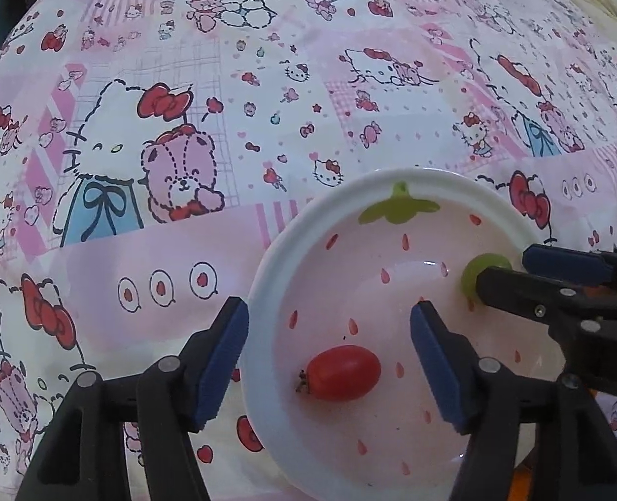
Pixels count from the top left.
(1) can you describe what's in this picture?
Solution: a black gripper reaches over a pink and white strawberry-themed dish holding a small red tomato and a round green item, all on a cartoon-print cloth.
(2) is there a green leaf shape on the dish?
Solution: yes, there's a green leaf shape near its top edge.
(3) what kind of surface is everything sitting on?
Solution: it's a surface covered with a pink and white hello kitty cloth.
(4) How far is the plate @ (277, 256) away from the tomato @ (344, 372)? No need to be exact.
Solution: 6 cm
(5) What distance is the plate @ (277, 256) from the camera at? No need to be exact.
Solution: 14 cm
